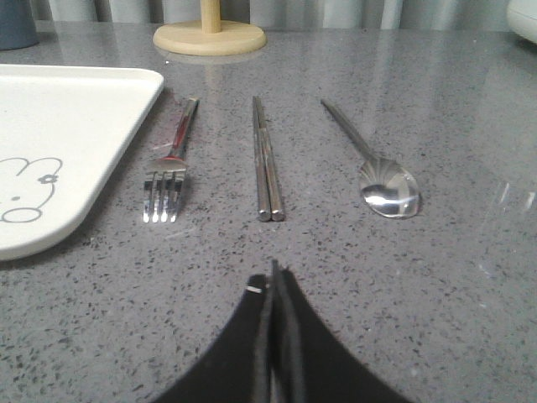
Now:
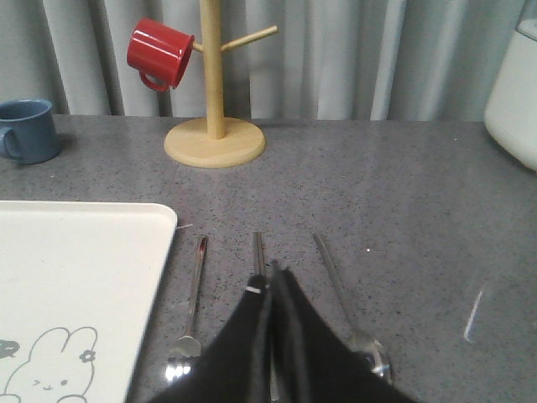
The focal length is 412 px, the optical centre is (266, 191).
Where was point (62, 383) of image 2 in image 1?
[13, 199]
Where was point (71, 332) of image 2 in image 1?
[31, 162]
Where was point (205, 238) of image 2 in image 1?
[196, 101]
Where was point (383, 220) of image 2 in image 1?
[400, 92]
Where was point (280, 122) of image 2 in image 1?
[282, 28]
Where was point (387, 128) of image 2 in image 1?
[399, 33]
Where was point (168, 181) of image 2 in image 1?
[156, 63]
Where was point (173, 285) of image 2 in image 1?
[156, 133]
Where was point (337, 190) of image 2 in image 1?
[347, 71]
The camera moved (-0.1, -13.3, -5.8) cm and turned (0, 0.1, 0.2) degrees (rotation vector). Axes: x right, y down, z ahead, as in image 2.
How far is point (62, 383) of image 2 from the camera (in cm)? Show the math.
Match in image 1: (13, 199)
Lens distortion: small
Corrected for the turn = (13, 199) rotated by (0, -0.1, -0.2) degrees = (12, 200)
Parallax in y = 200 - 383 = -183 px
Pixels from centre = 200 - 191 = 9 px
Depth = (focal length · move down - pixels from centre · move ahead) / parallax = (412 · (-13.3) - 9 · (-5.8)) / (-183) = (-5479.6 - (-52.2)) / (-183) = -5427.4 / (-183) = 29.7 cm
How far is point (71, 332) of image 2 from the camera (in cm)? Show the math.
Match in image 1: (31, 162)
Lens distortion: small
Corrected for the turn = (31, 162) rotated by (0, -0.1, -0.2) degrees = (30, 163)
Parallax in y = 163 - 332 = -169 px
Pixels from centre = 163 - 191 = -28 px
Depth = (focal length · move down - pixels from centre · move ahead) / parallax = (412 · (-13.3) - (-28) · (-5.8)) / (-169) = (-5479.6 - 162.4) / (-169) = -5642 / (-169) = 33.4 cm
